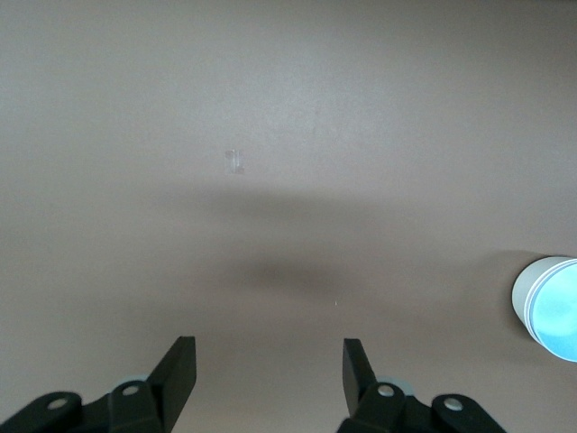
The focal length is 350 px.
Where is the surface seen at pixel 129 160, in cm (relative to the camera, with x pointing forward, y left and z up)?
(42.4, 19.7, 7.3)

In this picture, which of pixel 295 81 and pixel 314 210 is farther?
pixel 314 210

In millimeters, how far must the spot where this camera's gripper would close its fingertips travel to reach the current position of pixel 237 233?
286

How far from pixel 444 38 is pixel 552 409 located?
20.49 inches

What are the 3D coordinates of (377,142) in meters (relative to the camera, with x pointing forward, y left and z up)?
(0.417, -0.103, 0.094)

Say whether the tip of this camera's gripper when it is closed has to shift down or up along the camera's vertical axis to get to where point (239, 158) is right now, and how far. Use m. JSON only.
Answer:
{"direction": "up", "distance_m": 0.137}

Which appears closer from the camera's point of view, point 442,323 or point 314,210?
point 314,210

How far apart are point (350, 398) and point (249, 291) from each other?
0.333m

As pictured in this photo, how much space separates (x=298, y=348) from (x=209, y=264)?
16.6cm

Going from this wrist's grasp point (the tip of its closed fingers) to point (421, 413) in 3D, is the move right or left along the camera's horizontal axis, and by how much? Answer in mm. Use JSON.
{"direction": "right", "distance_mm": 51}

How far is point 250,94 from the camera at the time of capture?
1.336ft

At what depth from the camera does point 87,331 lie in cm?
47.1

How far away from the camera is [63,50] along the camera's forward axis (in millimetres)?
399

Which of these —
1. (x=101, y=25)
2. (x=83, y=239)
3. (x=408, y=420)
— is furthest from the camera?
(x=83, y=239)

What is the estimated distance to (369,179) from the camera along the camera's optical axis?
0.426m

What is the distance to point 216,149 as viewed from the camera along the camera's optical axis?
42.0cm

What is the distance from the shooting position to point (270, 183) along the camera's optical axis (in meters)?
0.428

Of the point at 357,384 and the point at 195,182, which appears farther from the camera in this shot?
the point at 195,182

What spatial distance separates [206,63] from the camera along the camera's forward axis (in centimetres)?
40.1

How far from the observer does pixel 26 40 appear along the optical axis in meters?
0.397

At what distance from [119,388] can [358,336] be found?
0.399 m

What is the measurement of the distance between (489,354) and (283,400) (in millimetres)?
290

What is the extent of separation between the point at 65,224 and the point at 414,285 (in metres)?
0.454

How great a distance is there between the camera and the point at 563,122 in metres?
0.410

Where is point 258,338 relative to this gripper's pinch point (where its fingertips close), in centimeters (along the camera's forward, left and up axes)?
(30.6, 3.4, -9.7)

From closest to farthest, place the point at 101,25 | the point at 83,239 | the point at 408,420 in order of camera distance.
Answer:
the point at 408,420, the point at 101,25, the point at 83,239

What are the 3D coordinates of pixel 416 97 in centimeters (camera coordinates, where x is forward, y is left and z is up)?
(40.7, -14.6, 14.3)
